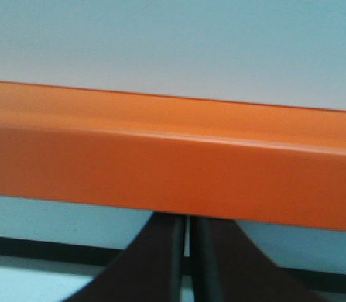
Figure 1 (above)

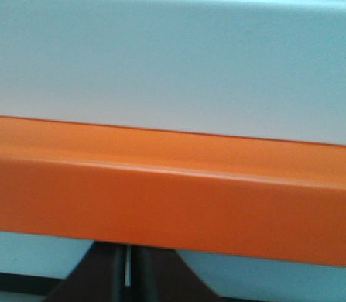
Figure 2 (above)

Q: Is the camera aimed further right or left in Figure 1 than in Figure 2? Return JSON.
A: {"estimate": "left"}
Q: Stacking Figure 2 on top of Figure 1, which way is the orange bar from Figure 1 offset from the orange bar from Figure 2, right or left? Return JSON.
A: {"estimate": "right"}
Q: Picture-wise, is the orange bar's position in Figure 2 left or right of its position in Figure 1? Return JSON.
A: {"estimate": "left"}
